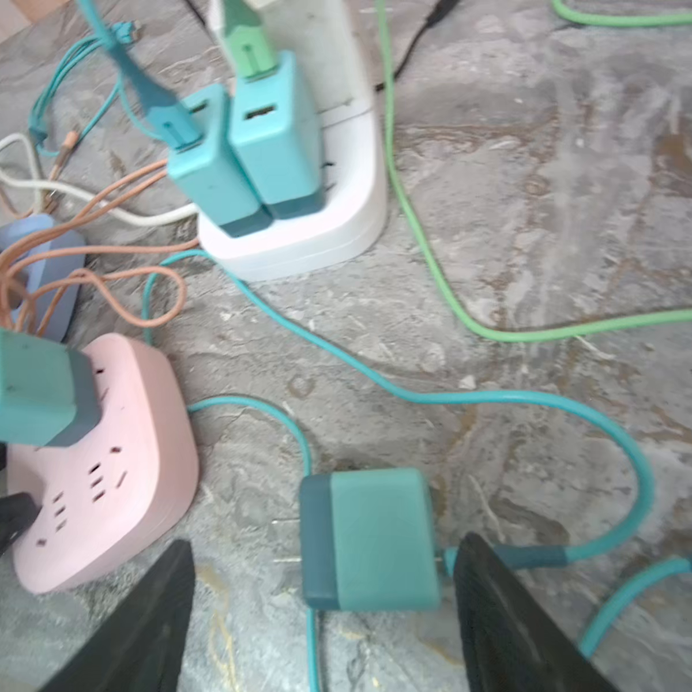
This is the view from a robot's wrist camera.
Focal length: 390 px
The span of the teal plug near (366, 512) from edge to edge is 4.5 cm.
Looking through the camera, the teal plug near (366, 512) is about 13.2 cm away.
